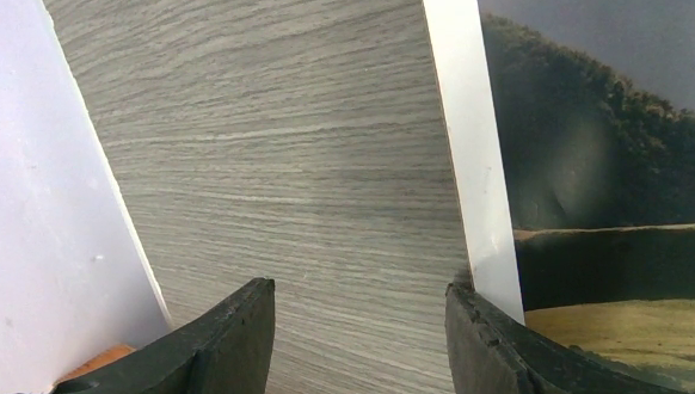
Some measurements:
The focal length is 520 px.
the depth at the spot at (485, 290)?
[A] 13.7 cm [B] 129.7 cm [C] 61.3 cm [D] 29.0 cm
A

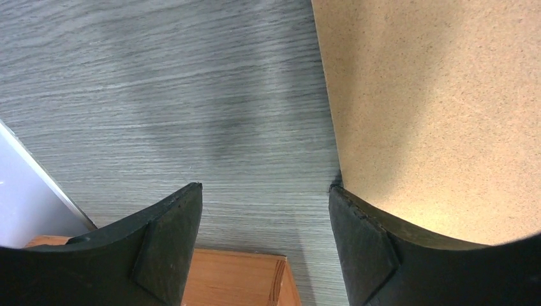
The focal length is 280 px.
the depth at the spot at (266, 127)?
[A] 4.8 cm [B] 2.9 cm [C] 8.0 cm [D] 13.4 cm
D

